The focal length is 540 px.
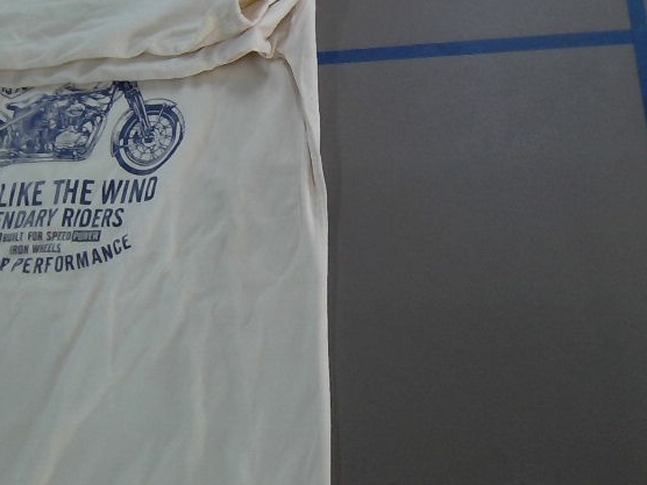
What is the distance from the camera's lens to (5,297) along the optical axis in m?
0.33

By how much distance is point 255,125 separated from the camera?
344mm

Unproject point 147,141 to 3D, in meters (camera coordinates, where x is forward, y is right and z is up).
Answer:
(0.351, -0.114, 0.065)

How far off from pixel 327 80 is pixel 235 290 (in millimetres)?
146

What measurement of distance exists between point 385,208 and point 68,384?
20.5 centimetres

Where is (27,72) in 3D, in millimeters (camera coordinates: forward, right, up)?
(375, -203, 117)

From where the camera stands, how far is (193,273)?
12.61 inches

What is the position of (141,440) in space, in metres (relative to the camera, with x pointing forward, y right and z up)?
(0.294, -0.098, -0.107)

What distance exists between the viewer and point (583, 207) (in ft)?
0.96

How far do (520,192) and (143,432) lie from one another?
0.25 metres

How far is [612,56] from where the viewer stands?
316 mm

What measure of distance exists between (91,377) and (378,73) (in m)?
0.25

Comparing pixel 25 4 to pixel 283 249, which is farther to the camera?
pixel 25 4

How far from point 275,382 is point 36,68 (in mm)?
273

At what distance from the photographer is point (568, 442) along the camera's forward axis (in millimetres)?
258

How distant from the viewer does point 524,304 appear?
0.28m

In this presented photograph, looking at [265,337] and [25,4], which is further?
[25,4]

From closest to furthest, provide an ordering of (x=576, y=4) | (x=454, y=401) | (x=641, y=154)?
(x=454, y=401) → (x=641, y=154) → (x=576, y=4)

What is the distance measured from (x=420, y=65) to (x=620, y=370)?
20.9 cm

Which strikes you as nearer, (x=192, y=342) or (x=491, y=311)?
(x=491, y=311)

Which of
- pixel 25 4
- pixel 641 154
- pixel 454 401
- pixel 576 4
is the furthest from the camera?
pixel 25 4

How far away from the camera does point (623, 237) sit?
11.14 inches

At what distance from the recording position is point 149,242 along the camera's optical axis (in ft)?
1.08
